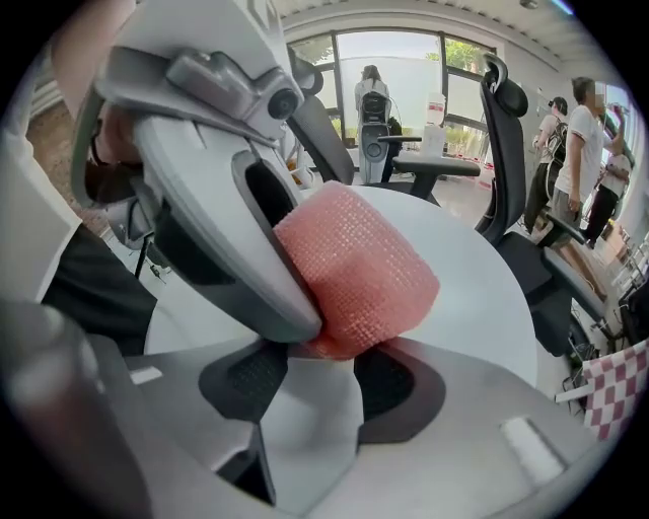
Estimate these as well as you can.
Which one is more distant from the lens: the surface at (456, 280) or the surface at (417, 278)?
The surface at (456, 280).
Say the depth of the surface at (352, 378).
98 millimeters.
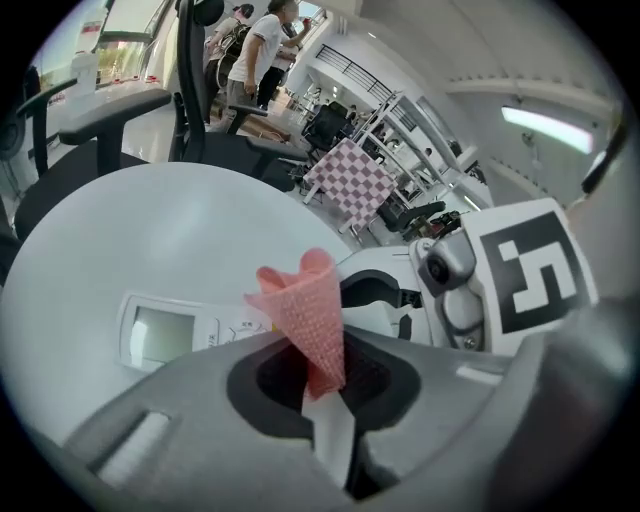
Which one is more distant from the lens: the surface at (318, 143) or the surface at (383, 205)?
The surface at (318, 143).
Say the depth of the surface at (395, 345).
66 millimeters.
